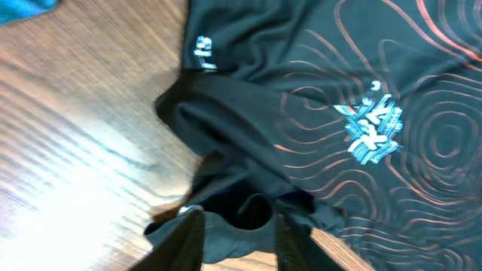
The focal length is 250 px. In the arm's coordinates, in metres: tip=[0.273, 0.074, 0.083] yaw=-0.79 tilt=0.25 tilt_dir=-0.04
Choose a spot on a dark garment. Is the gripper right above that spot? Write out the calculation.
Dark garment: pixel (332, 106)
Going straight down, the gripper lands at: (217, 147)
Gap right in the image ≈ 0.090 m
Gap up in the image ≈ 0.028 m
Image right, in the arm's axes = (cos(yaw), sin(yaw)) = (cos(-0.79), sin(-0.79)) = (0.704, -0.710)
Image up, in the arm's axes = (-sin(yaw), cos(yaw)) = (0.710, 0.704)
Move = gap right * image right + gap up * image up = 0.090 * (0.704, -0.710) + 0.028 * (0.710, 0.704) = (0.083, -0.044) m
New position = tip + move = (0.273, 0.074) + (0.083, -0.044) = (0.356, 0.030) m
Distance to move = sqrt(0.083^2 + (-0.044)^2) = 0.094 m
Lined up (within 0.02 m)? 0.094 >= 0.02, so no
